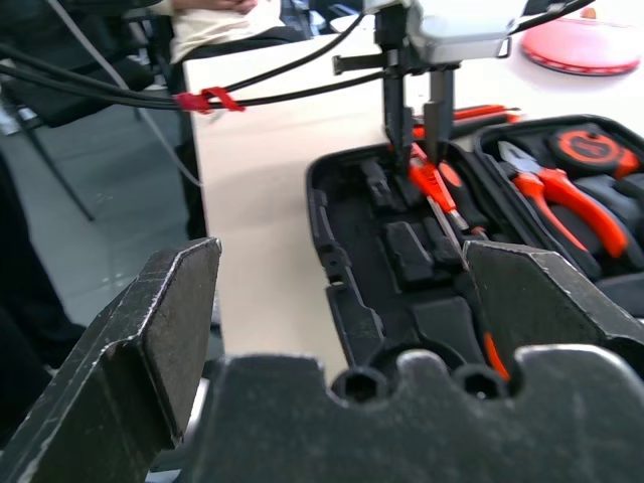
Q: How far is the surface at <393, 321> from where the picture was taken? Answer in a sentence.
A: Looking through the camera, the surface at <393, 321> is about 0.241 m away.
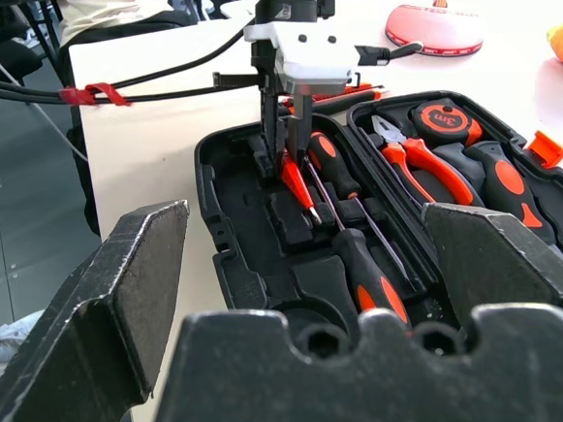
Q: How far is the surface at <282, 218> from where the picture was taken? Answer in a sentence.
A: Looking through the camera, the surface at <282, 218> is about 0.280 m away.
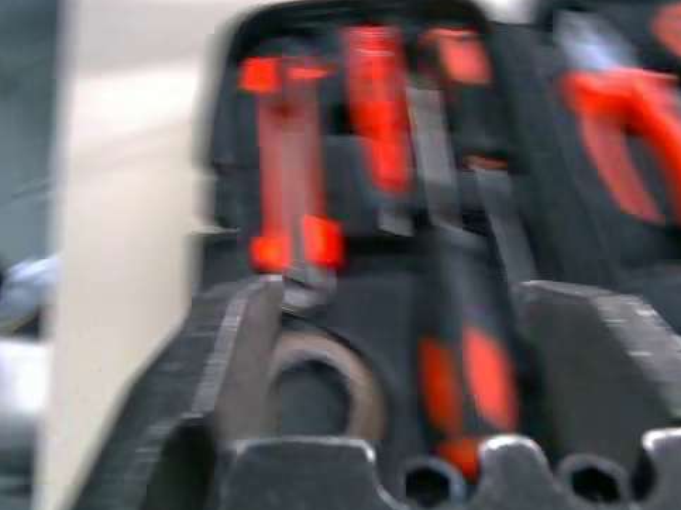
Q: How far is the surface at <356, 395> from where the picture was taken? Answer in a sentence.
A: Looking through the camera, the surface at <356, 395> is about 0.183 m away.
